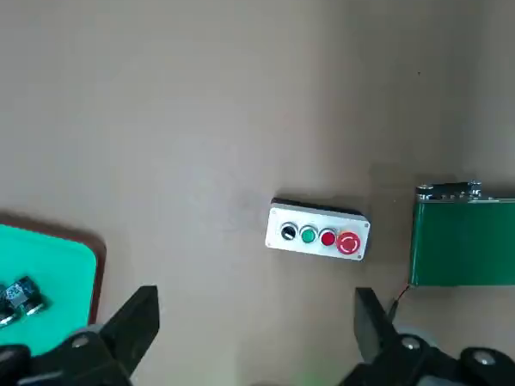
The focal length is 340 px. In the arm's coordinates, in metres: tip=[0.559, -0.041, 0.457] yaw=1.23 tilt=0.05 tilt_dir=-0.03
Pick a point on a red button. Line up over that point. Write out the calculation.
Red button: at (348, 243)
Where the gripper would land: (272, 167)
Gap right in the picture ≈ 0.126 m
Gap up in the picture ≈ -0.115 m
Picture right, in the arm's axes = (cos(yaw), sin(yaw)) = (cos(1.23), sin(1.23)) = (0.334, 0.942)
Picture up, in the arm's axes = (-sin(yaw), cos(yaw)) = (-0.942, 0.334)
Move = gap right * picture right + gap up * picture up = 0.126 * (0.334, 0.942) + (-0.115) * (-0.942, 0.334) = (0.150, 0.080) m
Goal = tip + move = (0.559, -0.041) + (0.150, 0.080) = (0.709, 0.039) m
Distance to move = sqrt(0.150^2 + 0.080^2) = 0.170 m
Already lined up (within 0.02 m)? 0.170 >= 0.02, so no
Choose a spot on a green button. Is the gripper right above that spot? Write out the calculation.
Green button: at (308, 235)
Where the gripper would land: (272, 167)
Gap right in the picture ≈ 0.061 m
Gap up in the picture ≈ -0.104 m
Picture right, in the arm's axes = (cos(yaw), sin(yaw)) = (cos(1.23), sin(1.23)) = (0.334, 0.942)
Picture up, in the arm's axes = (-sin(yaw), cos(yaw)) = (-0.942, 0.334)
Move = gap right * picture right + gap up * picture up = 0.061 * (0.334, 0.942) + (-0.104) * (-0.942, 0.334) = (0.118, 0.023) m
Goal = tip + move = (0.559, -0.041) + (0.118, 0.023) = (0.677, -0.018) m
Distance to move = sqrt(0.118^2 + 0.023^2) = 0.120 m
Lined up (within 0.02 m)? 0.120 >= 0.02, so no
